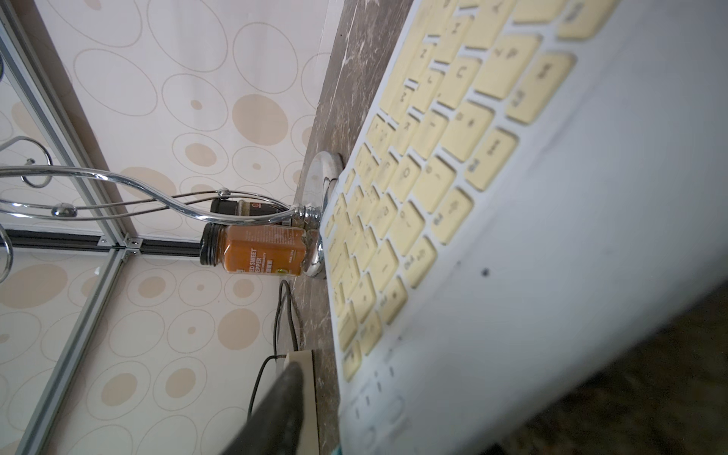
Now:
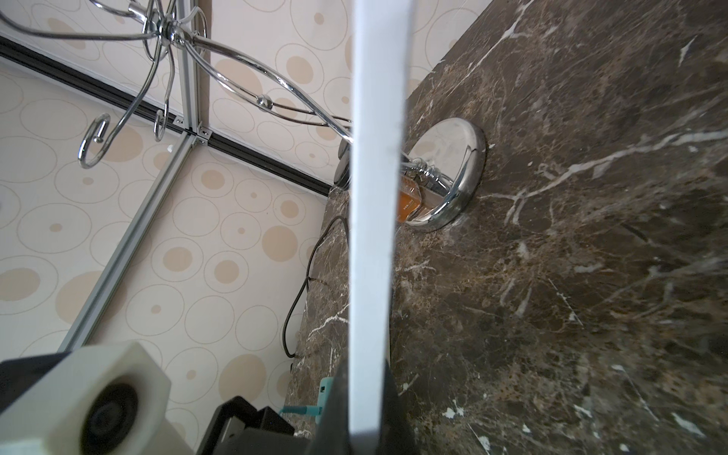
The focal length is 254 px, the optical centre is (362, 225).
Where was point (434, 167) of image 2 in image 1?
[309, 207]
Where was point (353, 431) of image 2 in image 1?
moved
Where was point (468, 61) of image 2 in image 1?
[329, 97]
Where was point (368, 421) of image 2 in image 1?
moved
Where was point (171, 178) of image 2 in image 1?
[100, 301]
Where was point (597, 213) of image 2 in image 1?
hidden
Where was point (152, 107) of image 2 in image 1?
[73, 236]
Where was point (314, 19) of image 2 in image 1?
[192, 106]
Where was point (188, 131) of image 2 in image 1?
[115, 247]
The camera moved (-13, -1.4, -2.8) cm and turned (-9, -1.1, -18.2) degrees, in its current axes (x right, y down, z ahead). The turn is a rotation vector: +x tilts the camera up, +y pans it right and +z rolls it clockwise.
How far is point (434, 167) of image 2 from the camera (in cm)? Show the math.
In image 1: (309, 207)
Lens distortion: small
Without the rotation = (309, 207) rotated by (9, 1.1, 18.2) degrees = (327, 151)
Disparity in x = 327 - 434 = -107 px
Pixels from centre = 327 - 362 = -35 px
Depth = (focal length * move right - pixels from centre * move ahead) / disparity = (254 * (-13) - (-35) * (-2.8)) / (-107) = (-3302 - 98) / (-107) = -3400 / (-107) = 31.8 cm
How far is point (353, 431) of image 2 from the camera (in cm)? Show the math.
In image 1: it moved, so can't triangulate
Estimated depth ≈ 6.2 cm
